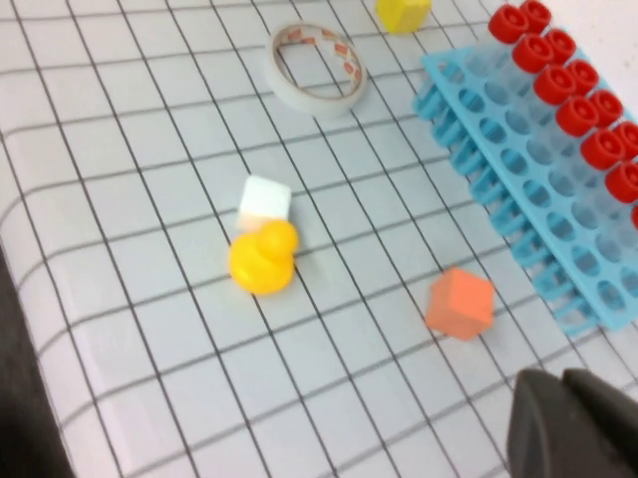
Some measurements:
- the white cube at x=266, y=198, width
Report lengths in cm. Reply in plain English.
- The white cube at x=266, y=198: about 3.5 cm.
